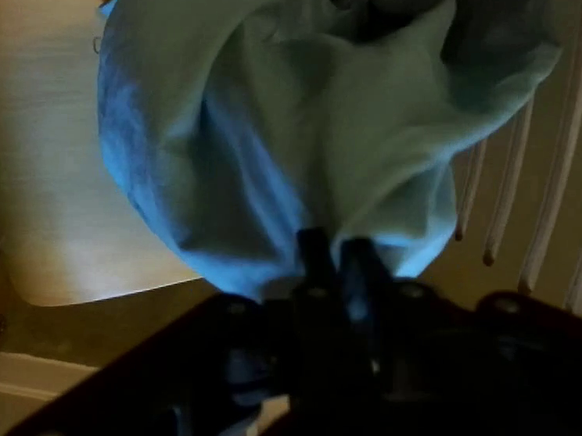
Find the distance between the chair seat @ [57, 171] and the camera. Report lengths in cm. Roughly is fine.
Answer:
53 centimeters
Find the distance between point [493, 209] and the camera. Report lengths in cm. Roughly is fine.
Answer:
45 centimeters
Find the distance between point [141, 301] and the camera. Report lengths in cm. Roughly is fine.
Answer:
113 centimeters
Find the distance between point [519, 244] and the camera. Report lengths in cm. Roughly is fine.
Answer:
43 centimeters
